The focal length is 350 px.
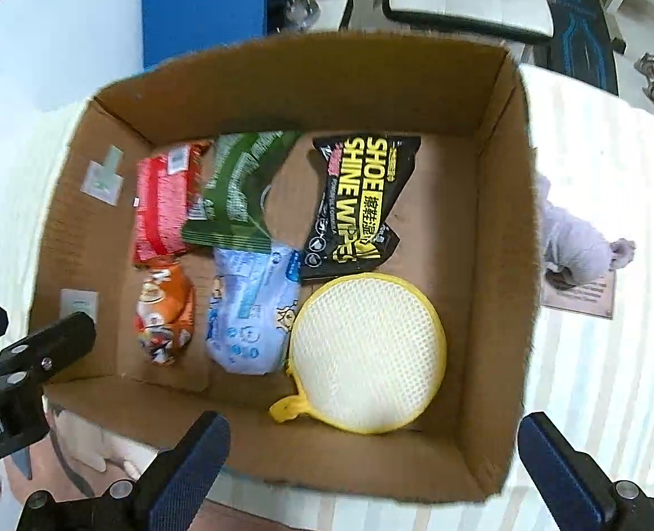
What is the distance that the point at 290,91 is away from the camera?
224 millimetres

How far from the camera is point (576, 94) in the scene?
25.4 centimetres

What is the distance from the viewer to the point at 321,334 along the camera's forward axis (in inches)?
9.50

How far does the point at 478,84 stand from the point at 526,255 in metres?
0.12

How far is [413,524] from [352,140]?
0.33m

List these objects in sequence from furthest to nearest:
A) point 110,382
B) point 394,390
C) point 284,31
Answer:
point 284,31 → point 110,382 → point 394,390

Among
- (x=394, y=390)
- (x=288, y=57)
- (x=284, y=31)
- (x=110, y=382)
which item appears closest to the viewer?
(x=288, y=57)

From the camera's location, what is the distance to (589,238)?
20.6 cm

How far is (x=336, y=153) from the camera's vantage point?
256mm

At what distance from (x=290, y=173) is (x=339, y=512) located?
0.29 metres

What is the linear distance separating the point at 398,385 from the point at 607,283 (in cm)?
20.5

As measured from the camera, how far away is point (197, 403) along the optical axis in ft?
0.81

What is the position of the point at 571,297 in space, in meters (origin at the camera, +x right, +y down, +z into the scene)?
(0.200, 0.021, 0.233)

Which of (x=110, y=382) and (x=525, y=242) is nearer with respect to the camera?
(x=525, y=242)

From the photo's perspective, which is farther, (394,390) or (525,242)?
(394,390)

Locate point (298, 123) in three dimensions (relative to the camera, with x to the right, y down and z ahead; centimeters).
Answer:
(-2.5, -11.5, 26.3)

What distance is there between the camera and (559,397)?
22.3 cm

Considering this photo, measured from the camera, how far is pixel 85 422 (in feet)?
1.02

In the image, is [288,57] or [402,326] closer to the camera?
[288,57]

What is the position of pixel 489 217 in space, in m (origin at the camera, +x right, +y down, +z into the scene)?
(0.106, -0.035, 0.210)

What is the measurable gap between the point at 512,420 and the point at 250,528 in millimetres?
277

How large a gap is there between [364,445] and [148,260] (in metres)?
0.23

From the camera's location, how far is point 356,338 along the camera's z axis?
23.5 cm
